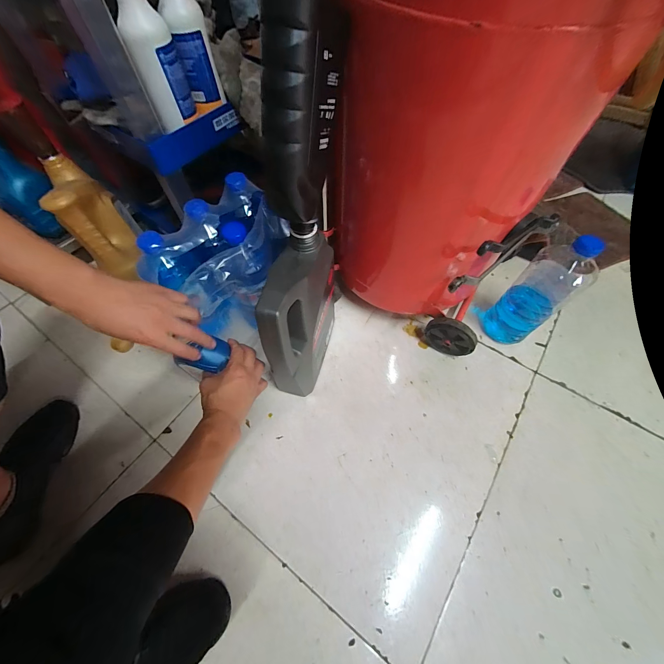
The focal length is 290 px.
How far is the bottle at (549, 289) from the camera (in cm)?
60.7
